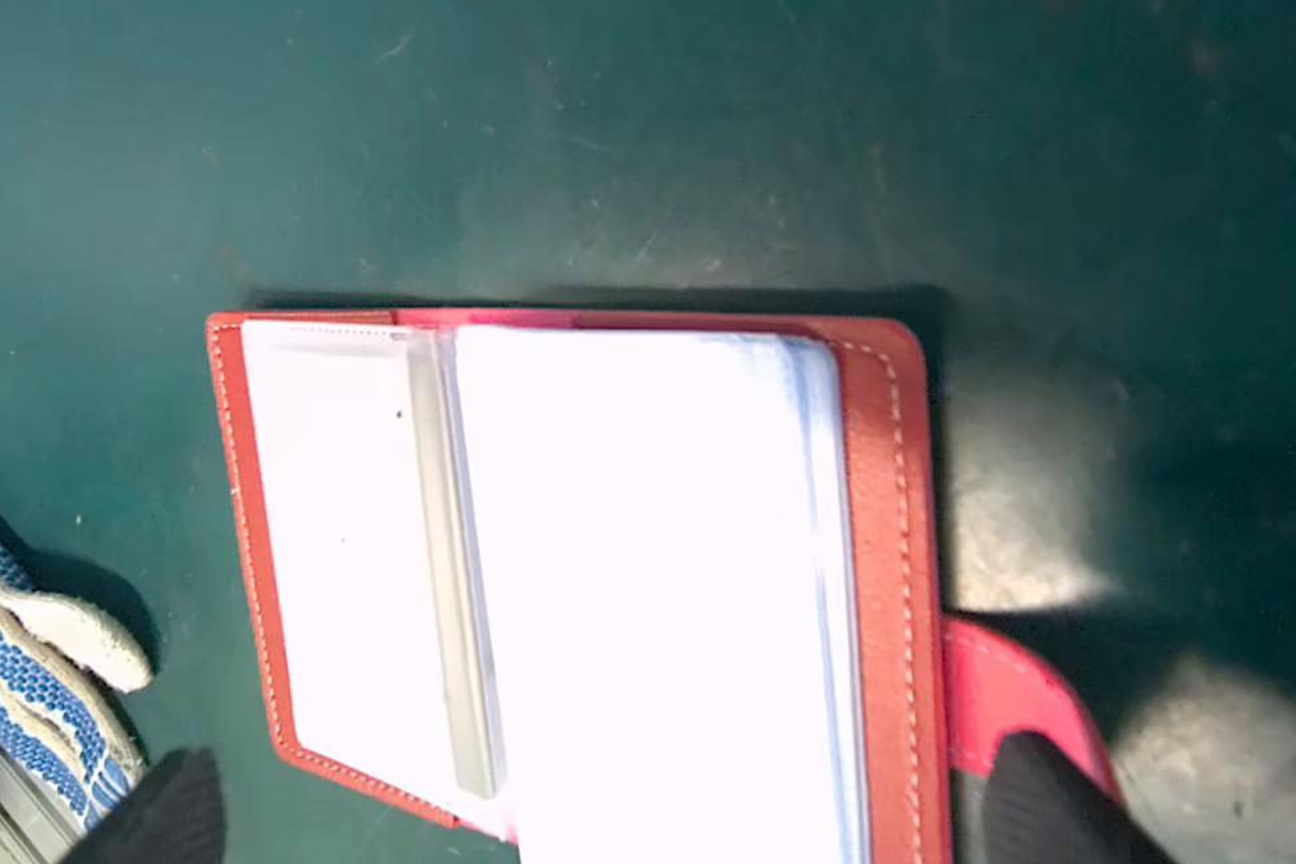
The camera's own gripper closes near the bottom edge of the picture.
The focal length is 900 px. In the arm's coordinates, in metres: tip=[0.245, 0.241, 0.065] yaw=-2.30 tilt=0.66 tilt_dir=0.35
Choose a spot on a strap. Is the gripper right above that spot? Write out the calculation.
Strap: pixel (1007, 694)
Spot straight below the gripper: (777, 633)
Gap right in the image ≈ 0.030 m
Gap up in the image ≈ -0.001 m
Image right, in the arm's axes = (cos(yaw), sin(yaw)) = (cos(-2.30), sin(-2.30)) = (-0.666, -0.746)
Image up, in the arm's axes = (-sin(yaw), cos(yaw)) = (0.746, -0.666)
Move = gap right × image right + gap up × image up = 0.030 × (-0.666, -0.746) + (-0.001) × (0.746, -0.666) = (-0.021, -0.022) m
New position = tip + move = (0.245, 0.241) + (-0.021, -0.022) = (0.224, 0.219) m
Distance to move = √((-0.021)² + (-0.022)²) = 0.030 m
Lined up (within 0.02 m)? 0.030 ≥ 0.02, so no
